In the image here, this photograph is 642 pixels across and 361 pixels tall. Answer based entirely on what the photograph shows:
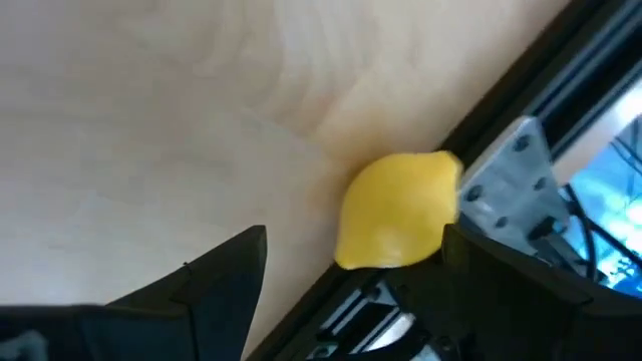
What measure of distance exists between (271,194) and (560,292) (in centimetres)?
9.7

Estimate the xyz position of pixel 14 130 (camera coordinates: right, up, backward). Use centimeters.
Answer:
(-7.5, 1.3, -7.9)

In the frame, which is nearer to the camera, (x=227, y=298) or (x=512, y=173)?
(x=227, y=298)

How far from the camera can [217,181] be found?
11.6 centimetres

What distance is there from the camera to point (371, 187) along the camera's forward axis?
131 millimetres

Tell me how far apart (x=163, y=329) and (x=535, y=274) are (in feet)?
0.240

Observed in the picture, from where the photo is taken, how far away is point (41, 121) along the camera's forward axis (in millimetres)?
80

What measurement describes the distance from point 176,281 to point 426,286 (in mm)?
117

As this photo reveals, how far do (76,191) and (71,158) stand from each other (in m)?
0.011

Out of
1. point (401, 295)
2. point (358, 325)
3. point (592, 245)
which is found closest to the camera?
point (401, 295)

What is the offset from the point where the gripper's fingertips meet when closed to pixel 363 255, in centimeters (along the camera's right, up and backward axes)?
(0.6, -1.2, -2.6)

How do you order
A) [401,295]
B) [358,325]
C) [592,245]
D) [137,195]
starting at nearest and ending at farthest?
[137,195], [401,295], [358,325], [592,245]

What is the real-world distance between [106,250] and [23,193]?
0.031 metres

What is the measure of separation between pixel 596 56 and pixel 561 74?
0.072 ft

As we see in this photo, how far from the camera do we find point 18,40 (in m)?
0.070

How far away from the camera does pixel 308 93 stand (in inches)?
4.44

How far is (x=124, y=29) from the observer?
3.06 inches

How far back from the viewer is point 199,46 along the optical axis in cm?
8.8

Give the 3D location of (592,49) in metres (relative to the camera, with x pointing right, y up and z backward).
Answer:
(0.117, 0.058, -0.141)

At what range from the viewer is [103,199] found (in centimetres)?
10.0

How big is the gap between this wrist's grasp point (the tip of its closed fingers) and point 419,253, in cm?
4.1

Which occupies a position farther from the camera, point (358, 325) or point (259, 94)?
point (358, 325)

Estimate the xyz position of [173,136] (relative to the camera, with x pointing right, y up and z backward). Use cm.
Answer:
(-4.6, 1.4, -9.9)

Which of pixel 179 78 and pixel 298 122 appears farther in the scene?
pixel 298 122

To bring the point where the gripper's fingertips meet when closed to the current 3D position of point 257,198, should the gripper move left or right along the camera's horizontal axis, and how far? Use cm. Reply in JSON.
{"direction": "left", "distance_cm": 3.6}

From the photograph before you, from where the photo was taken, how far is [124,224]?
0.108m

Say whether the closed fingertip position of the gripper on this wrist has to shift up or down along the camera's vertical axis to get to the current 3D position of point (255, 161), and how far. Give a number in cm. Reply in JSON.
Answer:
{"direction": "up", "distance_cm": 2.6}
